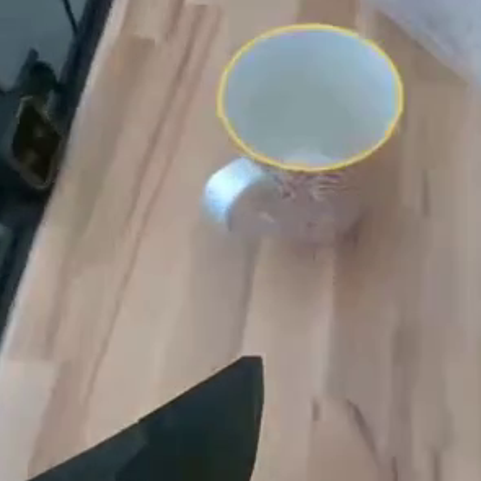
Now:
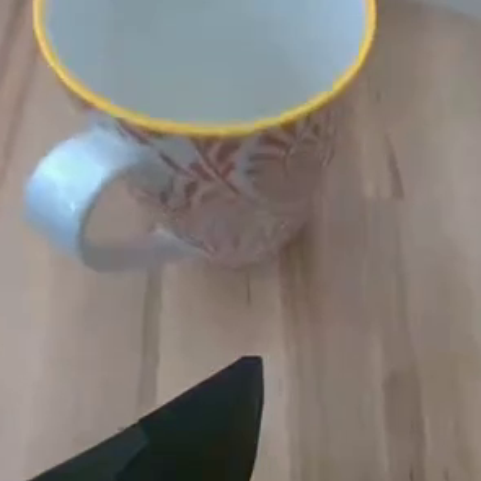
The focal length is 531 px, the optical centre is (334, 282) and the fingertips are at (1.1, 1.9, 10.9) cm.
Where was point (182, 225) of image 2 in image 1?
[280, 214]
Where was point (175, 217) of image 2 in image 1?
[276, 209]
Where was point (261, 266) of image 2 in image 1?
[324, 245]
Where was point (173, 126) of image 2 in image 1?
[281, 165]
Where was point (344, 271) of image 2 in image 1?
[379, 258]
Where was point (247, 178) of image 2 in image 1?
[317, 192]
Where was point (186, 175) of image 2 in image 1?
[285, 187]
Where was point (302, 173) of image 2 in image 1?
[351, 192]
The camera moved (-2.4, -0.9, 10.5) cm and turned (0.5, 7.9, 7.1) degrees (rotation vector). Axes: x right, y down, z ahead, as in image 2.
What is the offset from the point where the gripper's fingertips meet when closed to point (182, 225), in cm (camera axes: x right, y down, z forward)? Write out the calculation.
In image 1: (280, 214)
Lens distortion: small, but the shift is too small to rely on once the turn is undone
Depth: about 16.7 cm
Right of the camera = (x - centre x) * depth / focal length = (182 - 334) * 16.7 / 531 = -4.8 cm
Down from the camera = (y - centre y) * depth / focal length = (225 - 282) * 16.7 / 531 = -1.8 cm
From the fingertips = (right, down, depth) - fingertips = (-4.8, -1.8, 16.7) - (1.1, 1.9, 10.9) = (-5.9, -3.7, 5.8) cm
Between the fingers? no
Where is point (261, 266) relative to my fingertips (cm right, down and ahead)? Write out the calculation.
In image 1: (324, 245)
Lens distortion: small
Without the rotation = (324, 245) rotated by (-0.5, -7.9, -7.1) degrees = (246, 255)
Disparity in x = 246 - 261 = -15 px
Pixels from centre = 246 - 334 = -88 px
Depth = (focal length * move right - pixels from centre * move ahead) / disparity = (531 * (-2.4) - (-88) * 10.5) / (-15) = (-1274.4 - (-924)) / (-15) = -350.4 / (-15) = 23.4 cm
Right of the camera = (x - centre x) * depth / focal length = (261 - 334) * 23.4 / 531 = -3.2 cm
Down from the camera = (y - centre y) * depth / focal length = (266 - 282) * 23.4 / 531 = -0.7 cm
From the fingertips = (right, down, depth) - fingertips = (-3.2, -0.7, 23.4) - (1.1, 1.9, 10.9) = (-4.3, -2.6, 12.5) cm
Between the fingers? no
